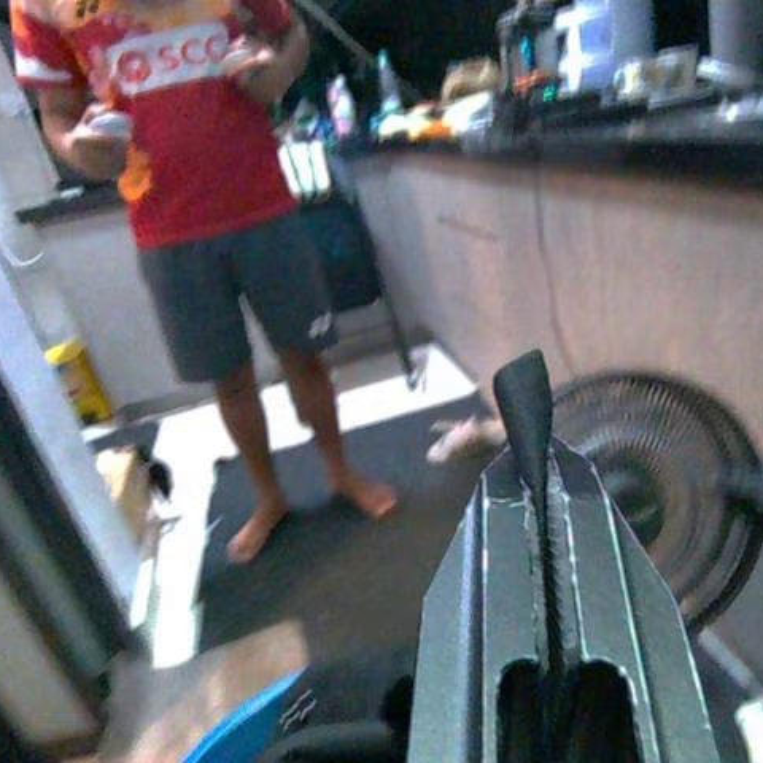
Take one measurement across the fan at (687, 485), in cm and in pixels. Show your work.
Actual size ≈ 29.0 cm
Edges: (609, 374), (748, 573)
Size in the image = √((748 − 609)² + (573 − 374)²) = 243 px
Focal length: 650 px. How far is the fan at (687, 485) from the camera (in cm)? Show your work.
Distance = focal length × actual size / size in the image = 650 × 29.0 / 243 = 77.6 cm
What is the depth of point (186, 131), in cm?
115.3
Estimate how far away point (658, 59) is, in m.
1.44
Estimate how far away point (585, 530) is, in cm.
7.9
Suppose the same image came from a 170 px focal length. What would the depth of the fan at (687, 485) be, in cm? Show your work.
Distance = focal length × actual size / size in the image = 170 × 29.0 / 243 = 20.3 cm
